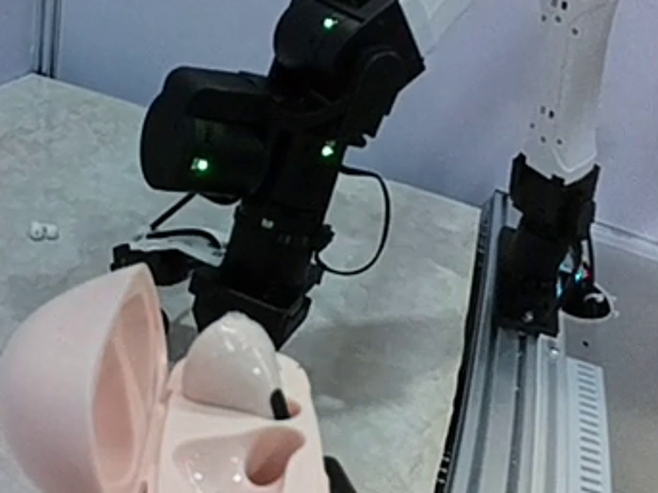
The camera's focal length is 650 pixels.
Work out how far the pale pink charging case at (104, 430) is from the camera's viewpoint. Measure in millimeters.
68 millimeters.
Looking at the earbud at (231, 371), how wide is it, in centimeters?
1.3 centimeters.
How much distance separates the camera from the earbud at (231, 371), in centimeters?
8.4 centimeters.
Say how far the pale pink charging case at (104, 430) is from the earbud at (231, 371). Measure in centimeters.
2.1 centimeters.
